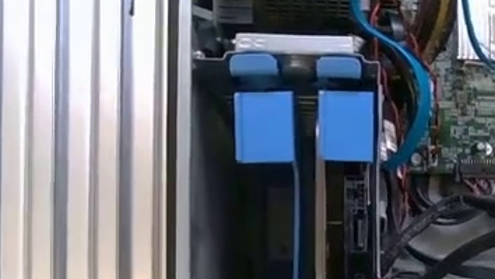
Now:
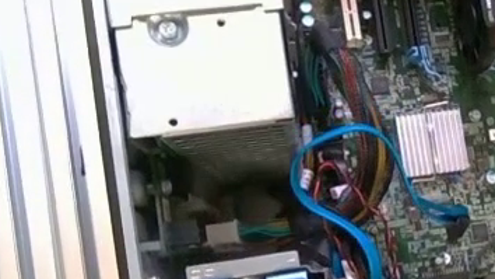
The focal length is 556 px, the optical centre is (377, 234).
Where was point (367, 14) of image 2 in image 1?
out of view
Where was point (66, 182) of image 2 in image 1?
[114, 14]
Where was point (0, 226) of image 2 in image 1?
[43, 46]
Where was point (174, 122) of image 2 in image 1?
out of view
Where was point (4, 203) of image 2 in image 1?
[50, 25]
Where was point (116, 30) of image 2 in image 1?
out of view
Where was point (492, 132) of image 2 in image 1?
out of view
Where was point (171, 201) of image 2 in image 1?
out of view
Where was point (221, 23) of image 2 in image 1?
out of view
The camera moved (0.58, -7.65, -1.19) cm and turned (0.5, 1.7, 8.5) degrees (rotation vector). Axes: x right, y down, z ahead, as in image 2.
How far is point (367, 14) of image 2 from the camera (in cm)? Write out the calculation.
Match in image 1: out of view, so can't triangulate
Estimated depth ~ 36.2 cm
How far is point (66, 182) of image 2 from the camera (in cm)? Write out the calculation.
Match in image 1: (114, 14)
Lens distortion: small
With the camera's turn undone = (114, 14) rotated by (-0.5, -1.7, -8.5) degrees = (65, 59)
Parallax in y = 59 - 182 = -123 px
Pixels from centre = 59 - 234 = -175 px
Depth = (focal length * move down - pixels from centre * move ahead) / parallax = (556 * (-7.65) - (-175) * (-1.19)) / (-123) = (-4253.4 - 208.25) / (-123) = -4461.65 / (-123) = 36.3 cm
